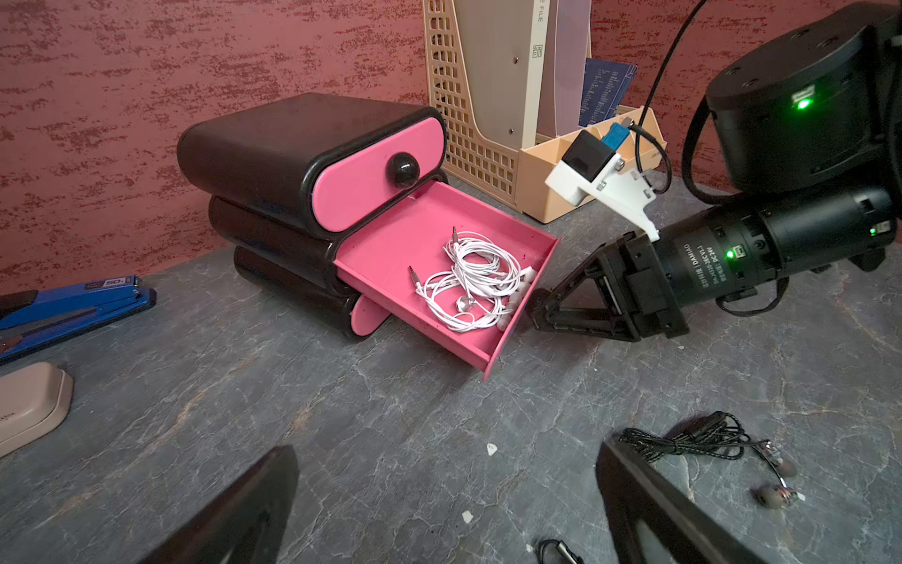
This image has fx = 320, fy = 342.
How far are the tips of the gripper jaws from the round black knob at (402, 169)?
[A] 11.0 centimetres
[B] 23.4 centimetres
B

